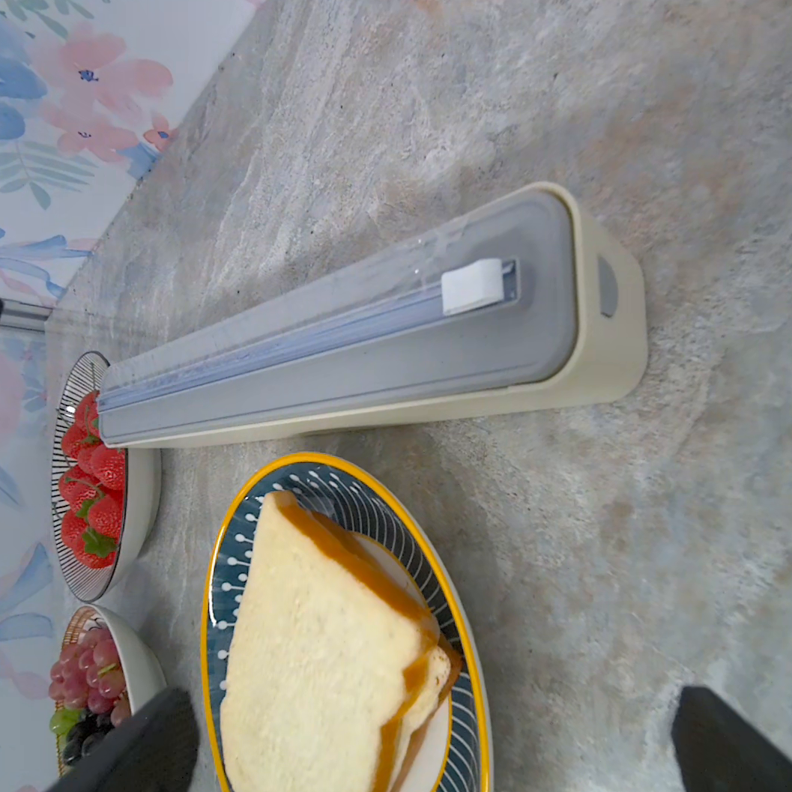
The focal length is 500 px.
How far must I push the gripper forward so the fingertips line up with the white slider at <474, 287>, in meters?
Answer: around 0.082m
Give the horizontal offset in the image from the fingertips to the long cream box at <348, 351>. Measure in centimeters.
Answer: left 3.9cm
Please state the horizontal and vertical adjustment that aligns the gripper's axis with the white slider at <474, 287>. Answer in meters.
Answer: right 0.007m and up 0.057m
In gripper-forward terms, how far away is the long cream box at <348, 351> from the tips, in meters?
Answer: around 0.120m
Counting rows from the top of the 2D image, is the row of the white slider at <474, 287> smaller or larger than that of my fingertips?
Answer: smaller
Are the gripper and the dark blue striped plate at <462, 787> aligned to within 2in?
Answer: no
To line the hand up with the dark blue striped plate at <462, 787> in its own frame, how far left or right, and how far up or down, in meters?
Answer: right 0.005m and down 0.112m
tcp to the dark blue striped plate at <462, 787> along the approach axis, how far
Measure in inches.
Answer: around 2.0in
